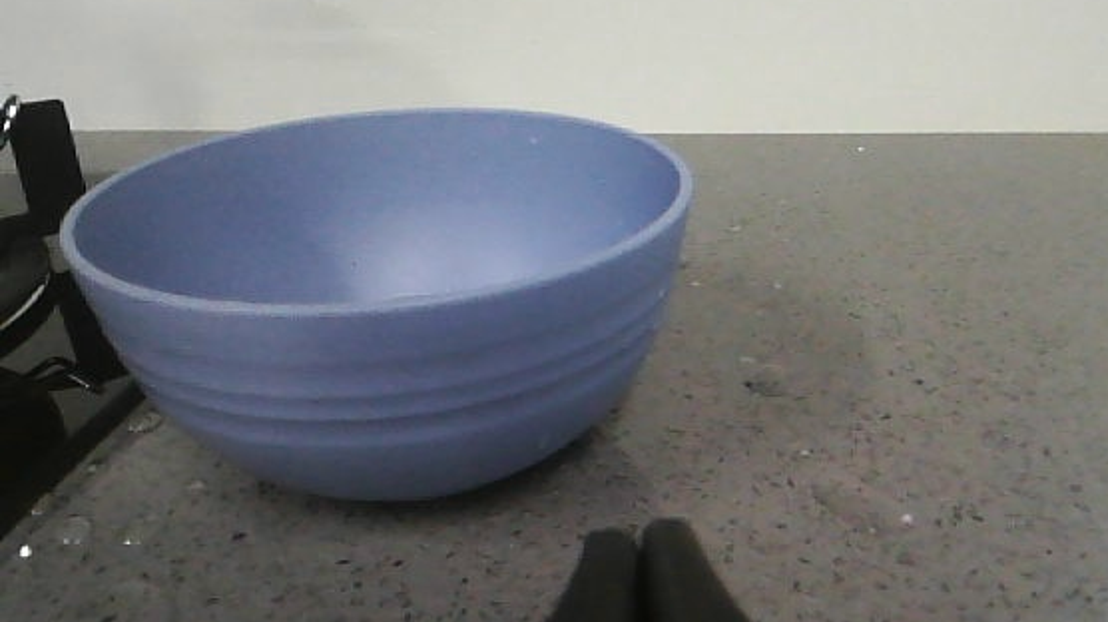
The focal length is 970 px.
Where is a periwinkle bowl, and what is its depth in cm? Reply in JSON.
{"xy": [463, 268], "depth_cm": 32.0}
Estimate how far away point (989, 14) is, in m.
0.546
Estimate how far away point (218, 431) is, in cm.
20.6
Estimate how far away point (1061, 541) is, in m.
0.233
